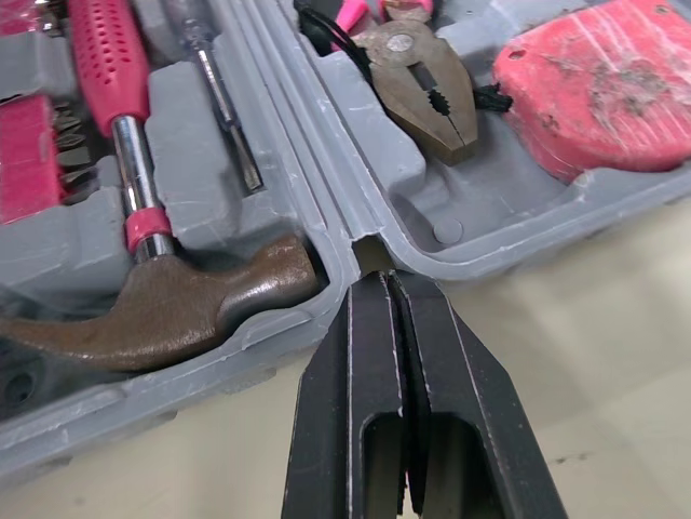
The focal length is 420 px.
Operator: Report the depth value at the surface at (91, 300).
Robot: 118 millimetres, roughly.
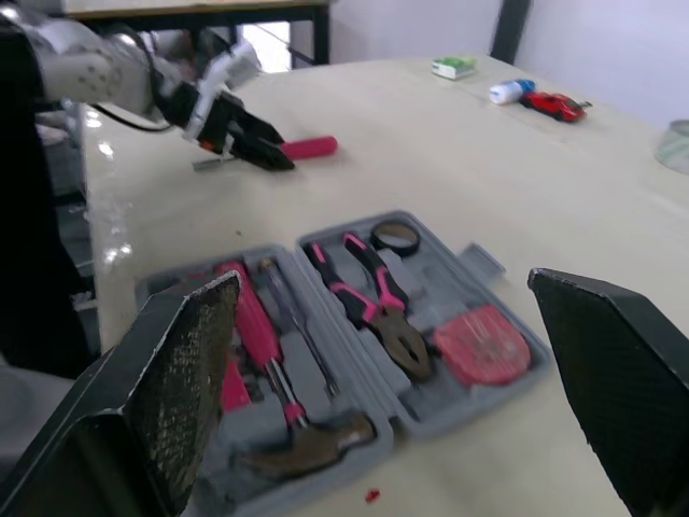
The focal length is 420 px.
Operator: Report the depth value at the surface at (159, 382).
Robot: 62 millimetres, roughly.
